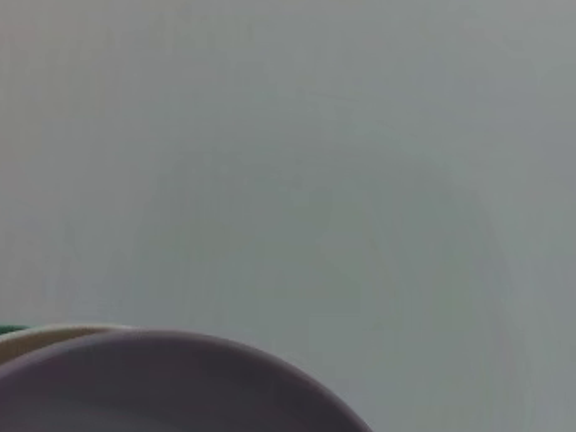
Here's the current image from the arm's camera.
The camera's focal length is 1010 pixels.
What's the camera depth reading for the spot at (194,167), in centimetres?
48.7 centimeters.
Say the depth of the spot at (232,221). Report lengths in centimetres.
48.9 centimeters.
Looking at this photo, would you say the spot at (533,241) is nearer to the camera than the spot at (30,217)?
No.
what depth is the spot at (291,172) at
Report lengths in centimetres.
50.3 centimeters.
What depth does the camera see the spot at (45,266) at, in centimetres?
46.1 centimeters.
